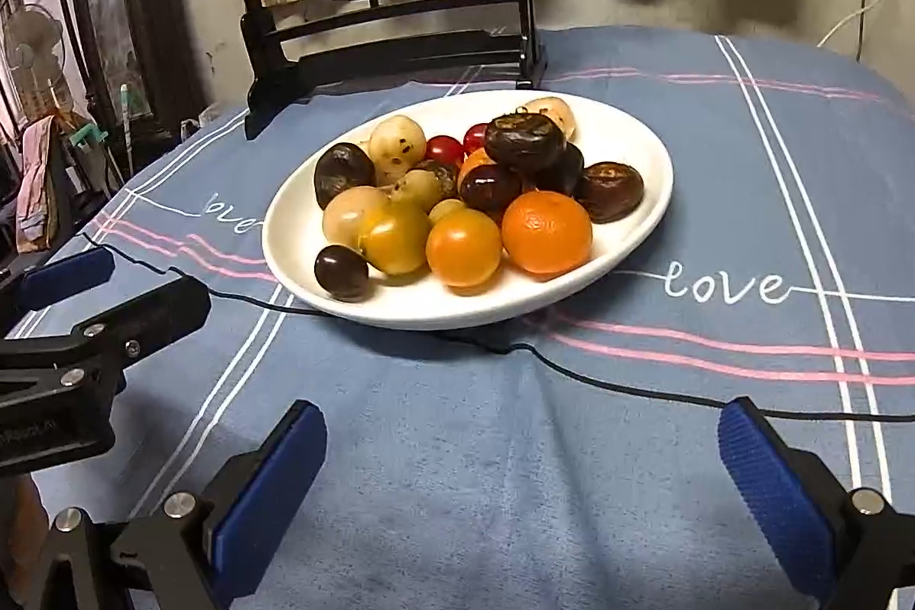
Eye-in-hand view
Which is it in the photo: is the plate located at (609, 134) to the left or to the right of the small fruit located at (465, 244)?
Right.

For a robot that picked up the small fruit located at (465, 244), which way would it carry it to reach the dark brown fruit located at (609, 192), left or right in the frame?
Right.

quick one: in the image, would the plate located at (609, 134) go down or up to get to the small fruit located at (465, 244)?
Down.

